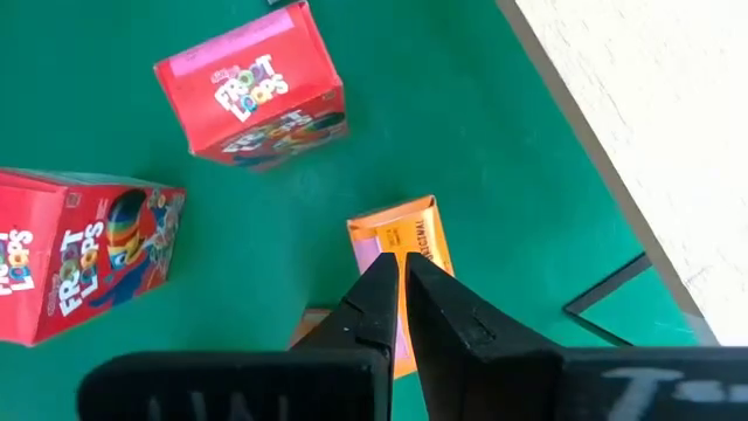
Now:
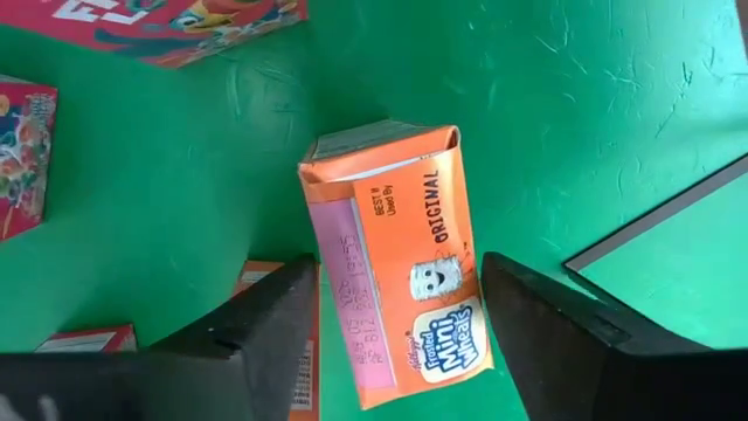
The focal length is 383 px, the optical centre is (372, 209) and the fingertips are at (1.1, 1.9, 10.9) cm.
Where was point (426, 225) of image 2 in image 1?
[419, 250]
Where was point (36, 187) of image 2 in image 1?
[167, 256]
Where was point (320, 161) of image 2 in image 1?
[359, 218]
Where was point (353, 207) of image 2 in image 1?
[377, 242]
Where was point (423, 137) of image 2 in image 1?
[415, 202]
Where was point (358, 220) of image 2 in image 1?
[380, 249]
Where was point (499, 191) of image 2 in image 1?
[500, 249]
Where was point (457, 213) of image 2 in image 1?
[438, 244]
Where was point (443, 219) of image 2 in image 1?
[429, 247]
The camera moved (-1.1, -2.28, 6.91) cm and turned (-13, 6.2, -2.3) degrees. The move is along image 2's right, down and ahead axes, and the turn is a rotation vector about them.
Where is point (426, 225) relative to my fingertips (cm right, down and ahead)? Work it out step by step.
In image 1: (419, 250)
Lens distortion: small
Corrected for the turn = (419, 250) rotated by (13, -6.2, 2.3) degrees = (377, 164)
Shift in y = 164 - 225 = -61 px
Pixels from centre = 164 - 209 = -45 px
Depth = (focal length * move down - pixels from centre * move ahead) / shift = (383 * (-2.28) - (-45) * 6.91) / (-61) = (-873.24 - (-310.95)) / (-61) = -562.29 / (-61) = 9.2 cm
Right of the camera = (x - centre x) * depth / focal length = (426 - 372) * 9.2 / 383 = 1.3 cm
Down from the camera = (y - centre y) * depth / focal length = (225 - 209) * 9.2 / 383 = 0.4 cm
Offset = (right, down, depth) - fingertips = (1.3, 0.4, 9.2) - (1.1, 1.9, 10.9) = (0.2, -1.5, -1.7) cm
If I closed now, would that point be between the fingertips? no
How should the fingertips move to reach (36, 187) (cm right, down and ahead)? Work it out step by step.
In image 1: (167, 256)
Lens distortion: small
Corrected for the turn = (167, 256) rotated by (13, -6.2, 2.3) degrees = (110, 159)
Shift in x = 110 - 36 = 74 px
Pixels from centre = 110 - 372 = -262 px
Depth = (focal length * move right - pixels from centre * move ahead) / shift = (383 * (-1.1) - (-262) * 6.91) / 74 = (-421.3 - (-1810.42)) / 74 = 1389.12 / 74 = 18.8 cm
Right of the camera ~ -16.8 cm
Down from the camera ~ -1.1 cm
Offset = (right, down, depth) - fingertips = (-16.8, -1.1, 18.8) - (1.1, 1.9, 10.9) = (-17.9, -3.0, 7.9) cm
If I closed now, would that point be between the fingertips? no
